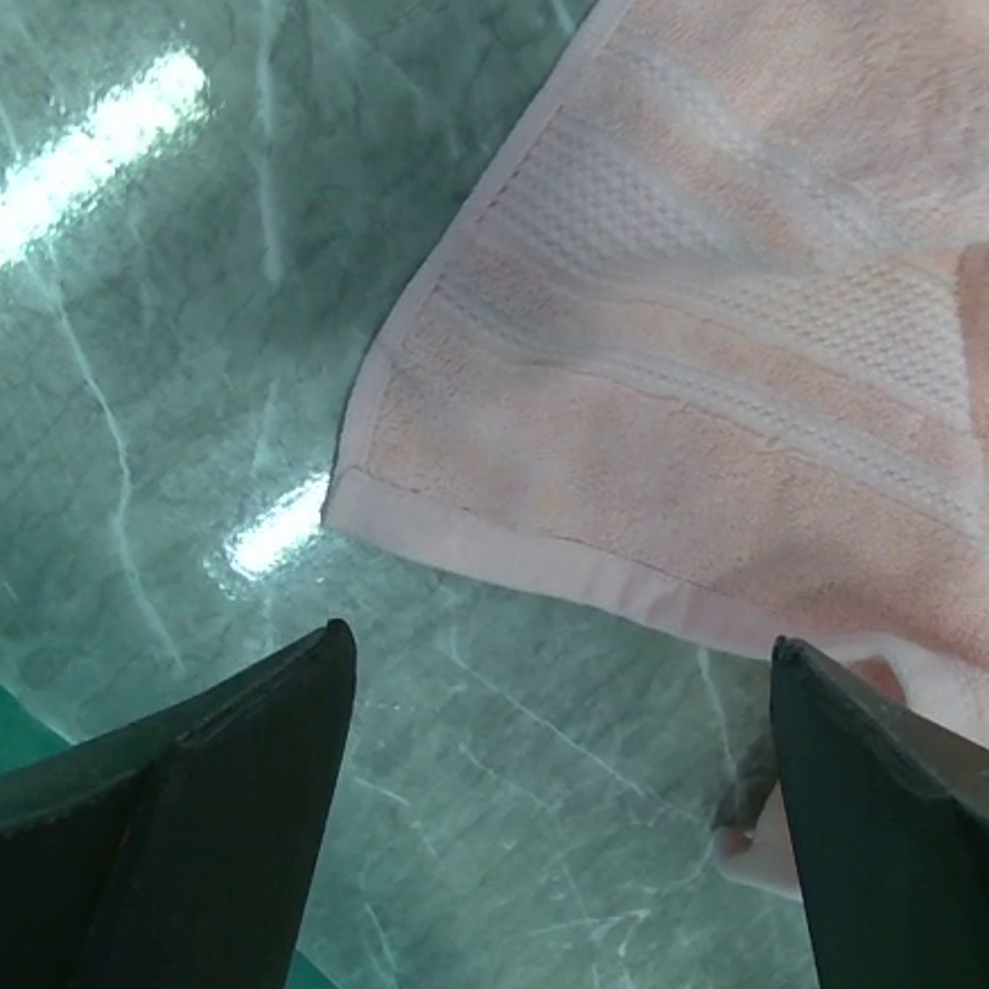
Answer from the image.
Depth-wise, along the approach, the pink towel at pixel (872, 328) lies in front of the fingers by 0.10 metres.
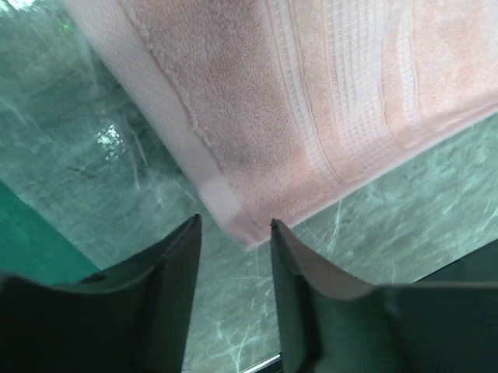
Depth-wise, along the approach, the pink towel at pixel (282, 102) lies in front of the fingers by 0.05 metres.
